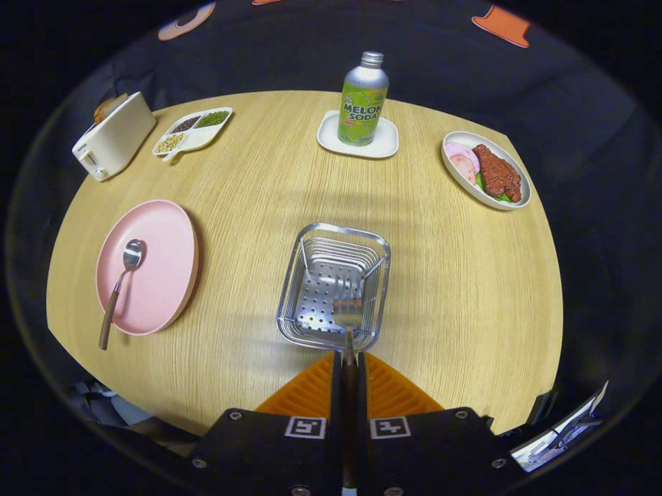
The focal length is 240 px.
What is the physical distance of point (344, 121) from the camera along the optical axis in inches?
12.43

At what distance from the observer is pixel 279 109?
41.8cm

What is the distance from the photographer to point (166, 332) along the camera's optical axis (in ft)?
0.778

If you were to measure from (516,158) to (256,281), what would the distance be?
0.638 meters

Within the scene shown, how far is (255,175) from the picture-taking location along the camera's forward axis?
0.336 meters

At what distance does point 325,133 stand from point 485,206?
0.310m

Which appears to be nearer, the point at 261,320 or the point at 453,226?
the point at 261,320

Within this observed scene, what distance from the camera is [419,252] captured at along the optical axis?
29.0 centimetres

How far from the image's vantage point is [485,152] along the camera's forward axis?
0.352 metres

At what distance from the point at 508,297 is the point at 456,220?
156 millimetres

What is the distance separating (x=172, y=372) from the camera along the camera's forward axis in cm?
21.7

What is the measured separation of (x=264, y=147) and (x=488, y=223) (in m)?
0.398

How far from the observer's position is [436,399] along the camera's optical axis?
0.209 meters

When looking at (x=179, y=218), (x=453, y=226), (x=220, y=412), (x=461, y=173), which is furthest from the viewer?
(x=461, y=173)

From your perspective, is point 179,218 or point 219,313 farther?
point 179,218

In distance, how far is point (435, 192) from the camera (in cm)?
33.3

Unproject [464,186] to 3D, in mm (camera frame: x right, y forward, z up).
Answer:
(212, 325, 119)

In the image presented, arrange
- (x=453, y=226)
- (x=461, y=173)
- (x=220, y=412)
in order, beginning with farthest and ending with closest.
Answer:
(x=461, y=173), (x=453, y=226), (x=220, y=412)

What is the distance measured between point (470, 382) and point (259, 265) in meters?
0.322

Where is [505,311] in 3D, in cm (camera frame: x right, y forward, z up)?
(24.7, 25.7, -10.1)

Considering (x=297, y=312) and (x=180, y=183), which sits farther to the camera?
(x=180, y=183)

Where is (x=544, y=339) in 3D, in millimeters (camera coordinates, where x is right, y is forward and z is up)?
(346, 235, -167)

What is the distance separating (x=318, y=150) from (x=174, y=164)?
27.6 centimetres
